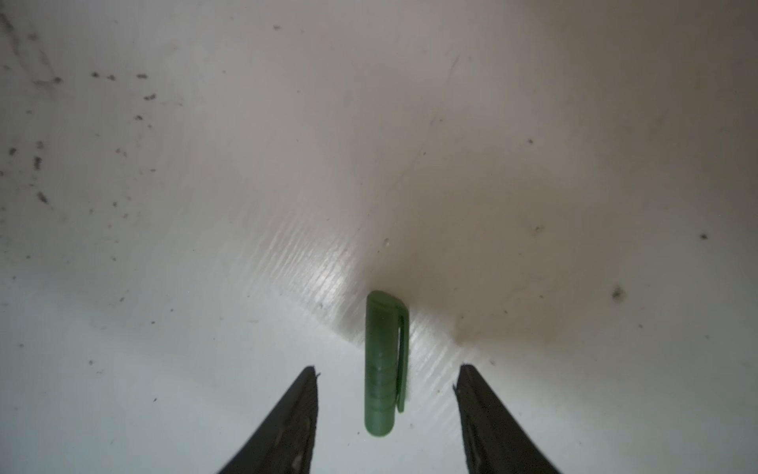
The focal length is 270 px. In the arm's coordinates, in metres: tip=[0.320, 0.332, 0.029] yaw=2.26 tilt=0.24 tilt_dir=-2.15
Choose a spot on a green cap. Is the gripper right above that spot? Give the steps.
Green cap: pixel (380, 360)
Where the gripper would land: (387, 361)
Error right in the image ≈ -0.003 m
Error up in the image ≈ 0.000 m
Image right, in the arm's axes = (cos(yaw), sin(yaw)) = (cos(2.26), sin(2.26)) = (-0.636, 0.772)
Image up, in the arm's axes = (-sin(yaw), cos(yaw)) = (-0.772, -0.636)
Move = error right · image right + error up · image up = -0.003 · (-0.636, 0.772) + 0.000 · (-0.772, -0.636) = (0.002, -0.002) m
New position = tip + move = (0.320, 0.332) + (0.002, -0.002) = (0.322, 0.330) m
Length of the move = √(0.002² + (-0.002)²) = 0.003 m
Lined up (within 0.02 m)? 0.003 < 0.02, so yes
